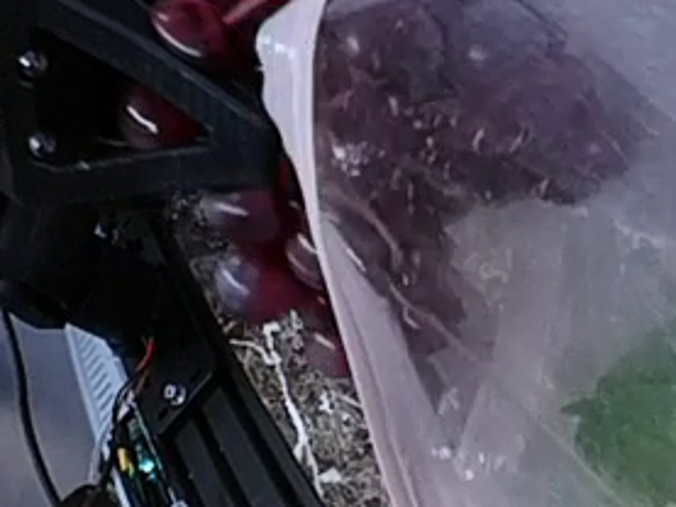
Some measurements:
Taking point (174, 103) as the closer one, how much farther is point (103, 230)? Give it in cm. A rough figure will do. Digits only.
47

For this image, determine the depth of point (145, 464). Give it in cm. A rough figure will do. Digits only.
52

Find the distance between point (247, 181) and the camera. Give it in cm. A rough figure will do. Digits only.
17

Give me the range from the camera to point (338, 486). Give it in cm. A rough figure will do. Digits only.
42

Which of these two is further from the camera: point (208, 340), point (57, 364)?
point (57, 364)

